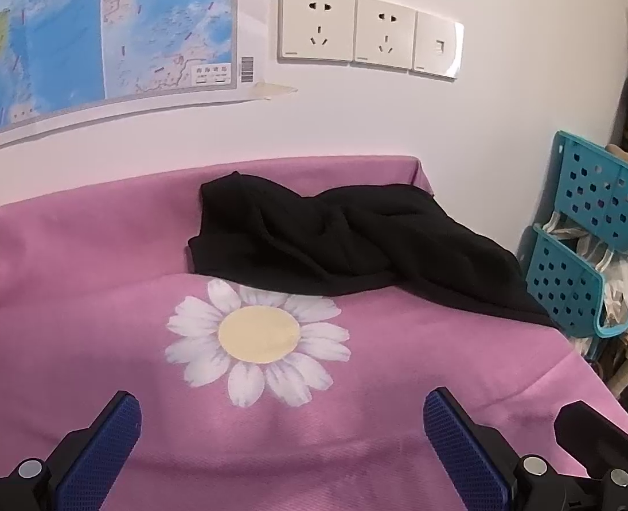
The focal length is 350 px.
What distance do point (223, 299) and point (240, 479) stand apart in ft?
0.518

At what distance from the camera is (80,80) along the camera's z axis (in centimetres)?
24.3

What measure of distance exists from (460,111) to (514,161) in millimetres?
178

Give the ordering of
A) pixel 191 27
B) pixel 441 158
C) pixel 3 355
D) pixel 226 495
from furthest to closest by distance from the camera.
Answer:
1. pixel 441 158
2. pixel 191 27
3. pixel 3 355
4. pixel 226 495

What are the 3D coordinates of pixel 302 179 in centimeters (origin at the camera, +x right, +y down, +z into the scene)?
(-1.2, -8.6, 39.3)

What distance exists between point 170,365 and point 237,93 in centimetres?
25.8

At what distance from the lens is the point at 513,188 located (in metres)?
0.573

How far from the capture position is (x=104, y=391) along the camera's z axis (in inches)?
7.94

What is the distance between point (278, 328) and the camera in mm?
274

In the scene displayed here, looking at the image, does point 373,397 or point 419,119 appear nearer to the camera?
point 373,397

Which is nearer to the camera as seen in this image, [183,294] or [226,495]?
[226,495]

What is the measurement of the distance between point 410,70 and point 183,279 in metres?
0.348

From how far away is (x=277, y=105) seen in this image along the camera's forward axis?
0.344 meters

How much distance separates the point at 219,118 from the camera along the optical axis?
32.8 centimetres

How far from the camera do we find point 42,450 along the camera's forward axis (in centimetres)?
15.2

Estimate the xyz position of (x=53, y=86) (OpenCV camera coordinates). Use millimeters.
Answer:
(-231, -165, 233)

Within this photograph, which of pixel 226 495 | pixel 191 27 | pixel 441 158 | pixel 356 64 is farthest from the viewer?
pixel 441 158

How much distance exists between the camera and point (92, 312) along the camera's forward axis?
26.3 centimetres

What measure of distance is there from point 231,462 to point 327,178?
1.035 ft

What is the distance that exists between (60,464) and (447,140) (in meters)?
0.516

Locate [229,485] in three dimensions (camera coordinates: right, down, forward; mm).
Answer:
(-46, 129, 165)

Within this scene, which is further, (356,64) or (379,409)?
(356,64)

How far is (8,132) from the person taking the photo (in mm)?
231
